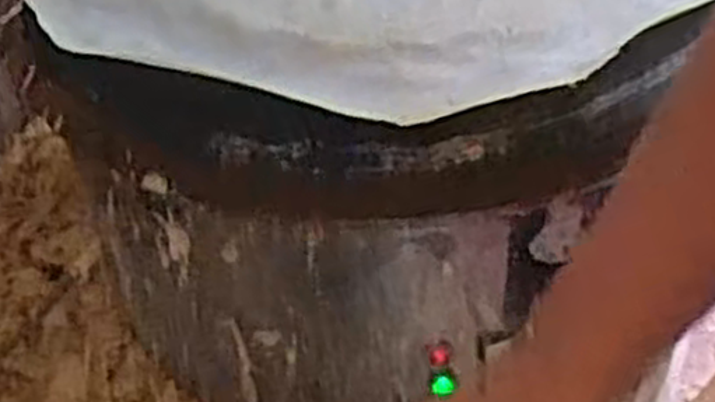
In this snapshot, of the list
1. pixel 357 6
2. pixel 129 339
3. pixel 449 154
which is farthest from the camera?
pixel 129 339

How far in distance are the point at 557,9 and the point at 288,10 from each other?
0.17 meters

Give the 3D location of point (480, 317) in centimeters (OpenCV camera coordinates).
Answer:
(7.6, 7.1, 67.4)

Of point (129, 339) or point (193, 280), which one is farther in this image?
point (129, 339)

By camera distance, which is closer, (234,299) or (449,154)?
(449,154)

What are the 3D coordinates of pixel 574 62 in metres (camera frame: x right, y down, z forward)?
(0.125, -0.080, 0.613)

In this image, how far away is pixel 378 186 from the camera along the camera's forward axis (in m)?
0.59

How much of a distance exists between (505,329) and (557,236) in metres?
0.08

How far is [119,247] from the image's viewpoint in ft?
2.66

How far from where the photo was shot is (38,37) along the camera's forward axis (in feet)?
2.30

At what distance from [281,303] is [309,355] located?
47mm

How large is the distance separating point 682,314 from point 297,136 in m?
0.26

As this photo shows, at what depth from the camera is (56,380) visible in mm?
852

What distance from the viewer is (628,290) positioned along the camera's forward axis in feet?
1.35

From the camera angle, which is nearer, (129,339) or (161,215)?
(161,215)

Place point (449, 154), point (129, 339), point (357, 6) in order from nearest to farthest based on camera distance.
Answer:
point (449, 154) < point (357, 6) < point (129, 339)

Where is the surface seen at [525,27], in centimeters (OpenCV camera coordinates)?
(10.2, -10.6, 64.8)

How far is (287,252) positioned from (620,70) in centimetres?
22.3

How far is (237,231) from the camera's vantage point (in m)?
0.65

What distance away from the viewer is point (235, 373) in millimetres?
759

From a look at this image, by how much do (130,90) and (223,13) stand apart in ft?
0.25

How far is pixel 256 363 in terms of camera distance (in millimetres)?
738

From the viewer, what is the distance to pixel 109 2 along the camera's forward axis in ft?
2.33
